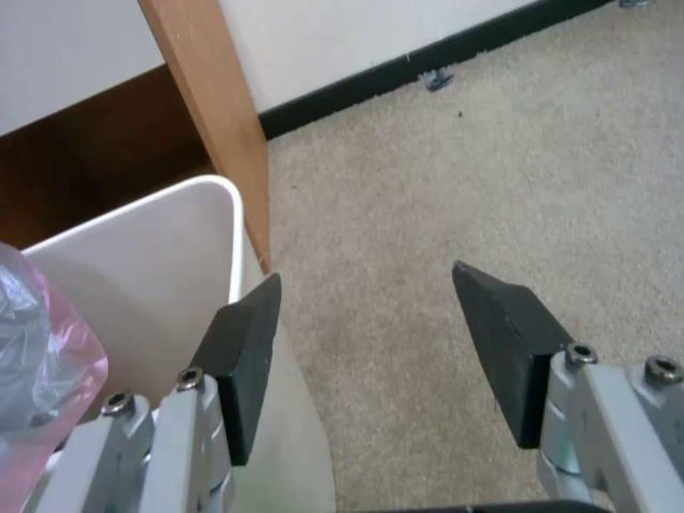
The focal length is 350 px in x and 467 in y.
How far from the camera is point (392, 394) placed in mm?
455

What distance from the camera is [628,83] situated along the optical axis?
67.3cm

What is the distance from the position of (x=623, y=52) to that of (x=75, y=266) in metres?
0.990

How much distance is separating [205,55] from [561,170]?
1.972 ft

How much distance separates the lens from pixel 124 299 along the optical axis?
323mm

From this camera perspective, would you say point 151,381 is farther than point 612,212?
No

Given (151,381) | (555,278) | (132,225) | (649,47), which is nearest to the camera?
(132,225)

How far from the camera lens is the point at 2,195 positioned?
1.867 feet

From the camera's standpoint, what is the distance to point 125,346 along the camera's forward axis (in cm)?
35.5

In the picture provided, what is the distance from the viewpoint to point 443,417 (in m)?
0.428

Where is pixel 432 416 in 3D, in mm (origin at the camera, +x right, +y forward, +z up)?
(112, 431, -149)

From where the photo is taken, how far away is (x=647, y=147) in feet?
1.908

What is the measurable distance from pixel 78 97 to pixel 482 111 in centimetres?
68.8

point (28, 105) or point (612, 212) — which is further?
point (612, 212)

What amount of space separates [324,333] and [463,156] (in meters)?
0.374

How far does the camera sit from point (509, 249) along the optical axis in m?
0.533

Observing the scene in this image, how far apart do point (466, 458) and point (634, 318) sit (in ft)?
0.870

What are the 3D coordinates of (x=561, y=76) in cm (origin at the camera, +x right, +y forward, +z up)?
(46.5, 72.5, 28.8)

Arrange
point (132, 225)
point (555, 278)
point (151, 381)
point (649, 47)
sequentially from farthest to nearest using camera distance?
point (649, 47), point (555, 278), point (151, 381), point (132, 225)

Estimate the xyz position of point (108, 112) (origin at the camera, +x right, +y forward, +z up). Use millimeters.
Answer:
(-489, 716, 227)

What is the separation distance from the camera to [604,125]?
62.8 centimetres

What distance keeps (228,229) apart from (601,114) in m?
0.709

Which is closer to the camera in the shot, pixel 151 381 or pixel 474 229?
pixel 151 381
